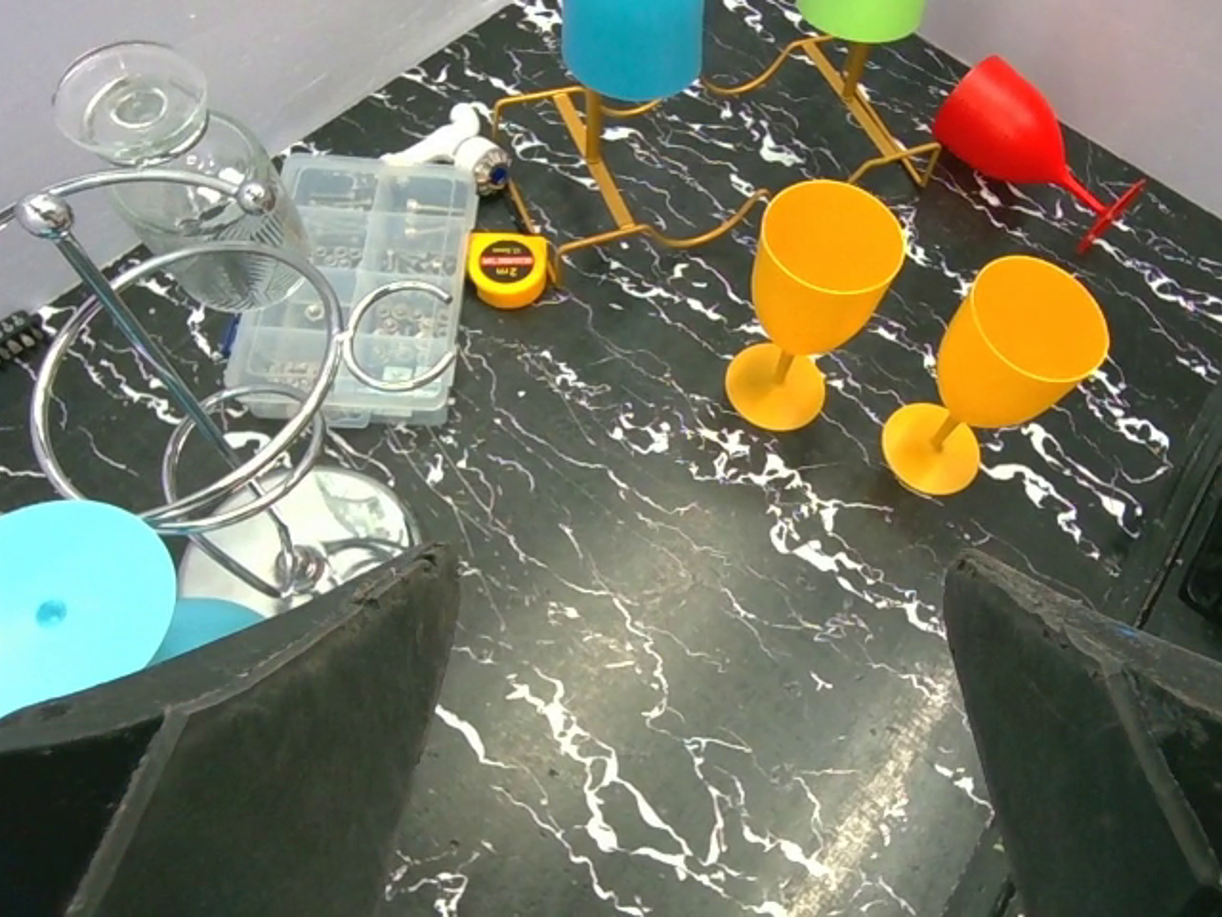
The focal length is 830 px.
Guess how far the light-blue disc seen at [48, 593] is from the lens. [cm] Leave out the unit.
26
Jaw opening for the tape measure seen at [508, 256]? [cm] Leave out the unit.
6
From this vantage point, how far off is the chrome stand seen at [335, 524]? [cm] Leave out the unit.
51
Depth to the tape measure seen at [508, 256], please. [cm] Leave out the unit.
61
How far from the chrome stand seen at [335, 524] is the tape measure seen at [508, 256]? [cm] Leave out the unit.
23
